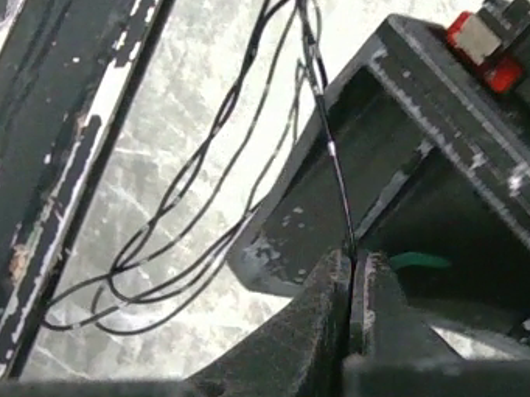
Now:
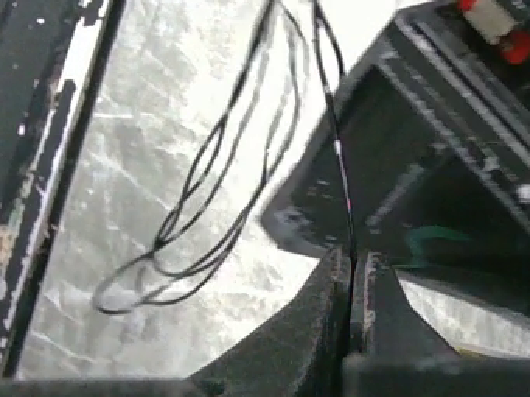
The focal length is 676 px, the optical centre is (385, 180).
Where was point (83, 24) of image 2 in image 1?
[114, 65]
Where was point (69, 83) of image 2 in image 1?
[95, 118]
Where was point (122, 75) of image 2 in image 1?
[144, 114]
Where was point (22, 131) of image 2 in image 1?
[48, 160]
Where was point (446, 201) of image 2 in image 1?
moved
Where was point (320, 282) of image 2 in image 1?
on the gripper
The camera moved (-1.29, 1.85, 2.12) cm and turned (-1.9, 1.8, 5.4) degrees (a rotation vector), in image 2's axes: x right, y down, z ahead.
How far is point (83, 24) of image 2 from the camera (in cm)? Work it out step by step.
Same point in image 1: (114, 65)
Lens distortion: small
Corrected for the turn = (114, 65) rotated by (1.9, -1.8, -5.4) degrees = (77, 68)
Shift in y = 68 - 24 = 44 px
Pixels from centre = 68 - 180 = -112 px
Depth = (focal length × move down - pixels from centre × move ahead) / shift = (676 × 1.85 - (-112) × 2.12) / 44 = (1250.6 - (-237.44)) / 44 = 1488.04 / 44 = 33.8 cm
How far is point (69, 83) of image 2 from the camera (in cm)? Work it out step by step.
Same point in image 1: (95, 118)
Lens distortion: small
Corrected for the turn = (95, 118) rotated by (1.9, -1.8, -5.4) degrees = (63, 123)
Shift in y = 123 - 83 = 40 px
Pixels from centre = 123 - 180 = -57 px
Depth = (focal length × move down - pixels from centre × move ahead) / shift = (676 × 1.85 - (-57) × 2.12) / 40 = (1250.6 - (-120.84)) / 40 = 1371.44 / 40 = 34.3 cm
